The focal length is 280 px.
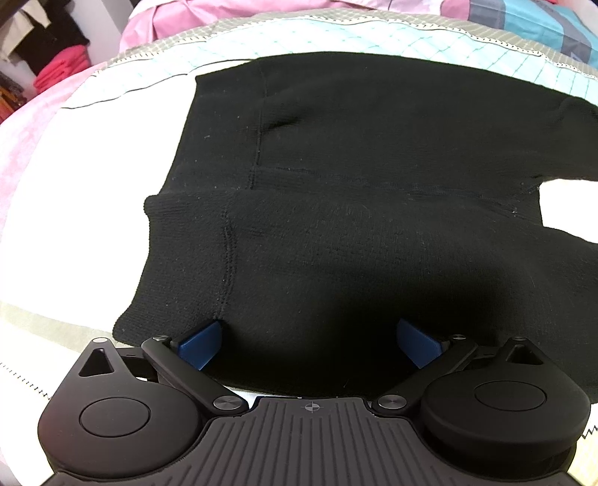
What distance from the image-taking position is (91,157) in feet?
0.697

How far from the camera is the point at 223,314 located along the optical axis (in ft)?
0.455

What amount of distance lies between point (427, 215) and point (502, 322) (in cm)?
7.4

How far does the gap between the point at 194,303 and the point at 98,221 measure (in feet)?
0.439

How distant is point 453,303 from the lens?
12.7 cm

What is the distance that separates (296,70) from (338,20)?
0.126 meters

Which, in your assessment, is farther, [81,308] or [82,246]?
[82,246]

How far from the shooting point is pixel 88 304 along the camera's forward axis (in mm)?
155

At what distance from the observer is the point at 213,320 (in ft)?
0.436

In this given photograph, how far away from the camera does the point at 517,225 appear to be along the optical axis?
0.464 feet

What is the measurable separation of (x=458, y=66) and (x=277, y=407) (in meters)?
0.300

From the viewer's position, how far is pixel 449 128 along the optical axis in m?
0.177

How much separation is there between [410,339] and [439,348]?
0.023 metres

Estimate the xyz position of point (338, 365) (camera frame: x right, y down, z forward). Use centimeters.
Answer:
(1.5, 5.6, 13.0)

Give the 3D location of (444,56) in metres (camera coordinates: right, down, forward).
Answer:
(0.140, -0.202, 0.209)

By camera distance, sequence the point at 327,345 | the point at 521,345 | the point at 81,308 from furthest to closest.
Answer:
the point at 81,308 > the point at 327,345 > the point at 521,345

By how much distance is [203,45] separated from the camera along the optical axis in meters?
0.249

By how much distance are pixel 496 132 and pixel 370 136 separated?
0.110m

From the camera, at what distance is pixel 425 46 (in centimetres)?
21.4

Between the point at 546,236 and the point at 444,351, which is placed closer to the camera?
the point at 444,351

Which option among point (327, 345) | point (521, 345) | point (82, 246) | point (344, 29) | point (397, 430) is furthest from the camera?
point (344, 29)

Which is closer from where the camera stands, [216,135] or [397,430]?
[397,430]

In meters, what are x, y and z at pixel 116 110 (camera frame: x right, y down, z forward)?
(-0.219, -0.162, 0.232)
